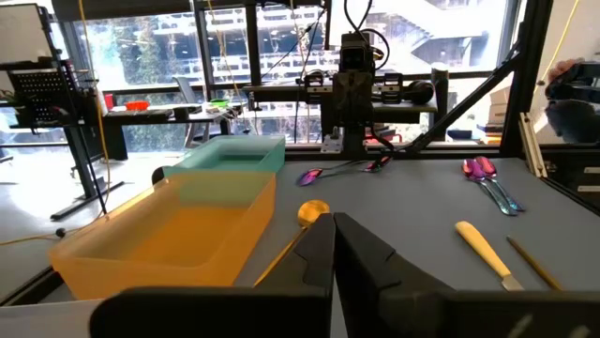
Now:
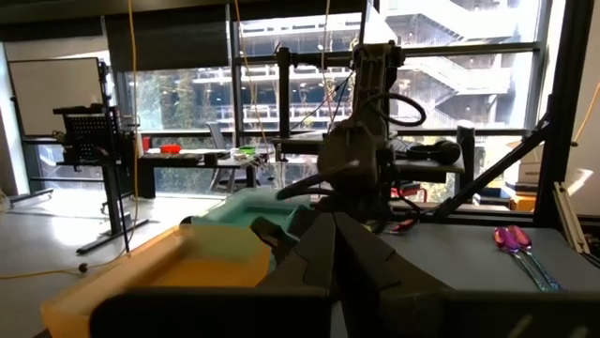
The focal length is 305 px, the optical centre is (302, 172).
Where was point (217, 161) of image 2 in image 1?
[189, 116]
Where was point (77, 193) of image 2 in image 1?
[41, 159]
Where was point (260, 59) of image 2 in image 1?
[225, 3]
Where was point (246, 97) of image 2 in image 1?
[214, 48]
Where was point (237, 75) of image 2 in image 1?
[202, 23]
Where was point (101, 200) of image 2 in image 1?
[69, 164]
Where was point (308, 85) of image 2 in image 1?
[280, 33]
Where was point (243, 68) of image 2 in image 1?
[208, 15]
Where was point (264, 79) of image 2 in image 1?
[233, 28]
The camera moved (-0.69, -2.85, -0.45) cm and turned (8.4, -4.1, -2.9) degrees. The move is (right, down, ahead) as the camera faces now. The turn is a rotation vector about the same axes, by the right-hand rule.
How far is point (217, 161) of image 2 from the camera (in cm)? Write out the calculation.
In image 1: (189, 116)
Lens distortion: small
With the camera's turn undone = (189, 116) rotated by (-8.4, 4.1, 2.9) degrees = (217, 157)
Parallax in y = 157 - 161 = -4 px, too small to triangulate
Depth ≈ 217.7 cm
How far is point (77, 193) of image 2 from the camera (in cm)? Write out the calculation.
In image 1: (41, 159)
Lens distortion: small
With the camera's turn undone = (41, 159) rotated by (-8.4, 4.1, 2.9) degrees = (76, 191)
Parallax in y = 191 - 193 = -2 px, too small to triangulate
Depth ≈ 360.3 cm
